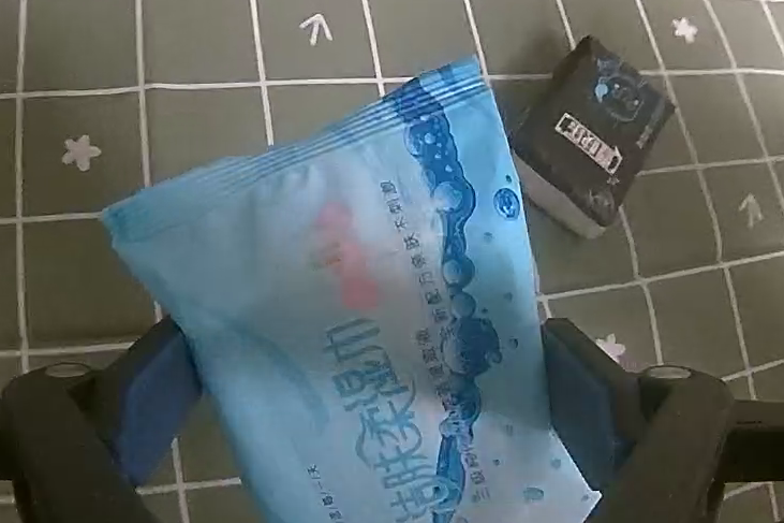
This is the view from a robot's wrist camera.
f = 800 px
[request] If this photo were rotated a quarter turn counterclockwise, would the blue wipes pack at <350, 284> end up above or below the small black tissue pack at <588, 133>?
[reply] below
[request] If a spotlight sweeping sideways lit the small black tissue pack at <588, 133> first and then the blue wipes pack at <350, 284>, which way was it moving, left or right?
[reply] left
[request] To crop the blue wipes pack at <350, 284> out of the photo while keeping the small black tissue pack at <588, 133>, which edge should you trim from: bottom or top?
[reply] bottom
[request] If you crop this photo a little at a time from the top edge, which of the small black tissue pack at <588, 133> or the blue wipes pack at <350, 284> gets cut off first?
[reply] the small black tissue pack
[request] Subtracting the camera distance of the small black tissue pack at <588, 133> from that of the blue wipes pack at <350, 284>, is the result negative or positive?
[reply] negative
